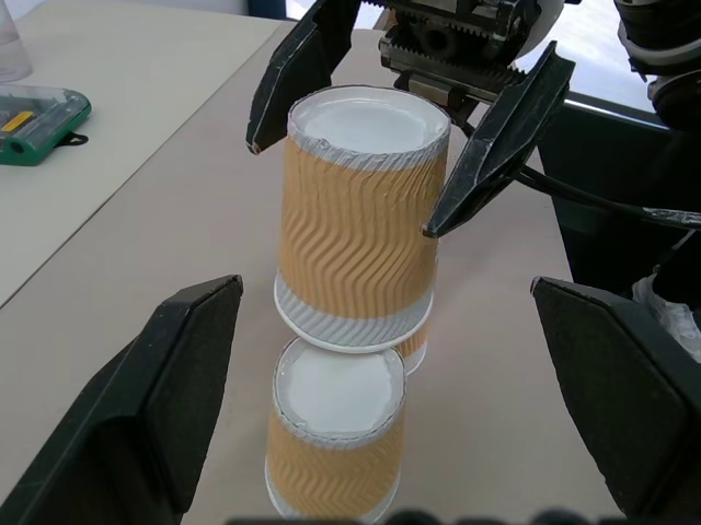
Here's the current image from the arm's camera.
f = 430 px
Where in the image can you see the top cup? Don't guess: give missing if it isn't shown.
column 363, row 219
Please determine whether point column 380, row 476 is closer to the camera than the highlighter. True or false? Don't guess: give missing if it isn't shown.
missing
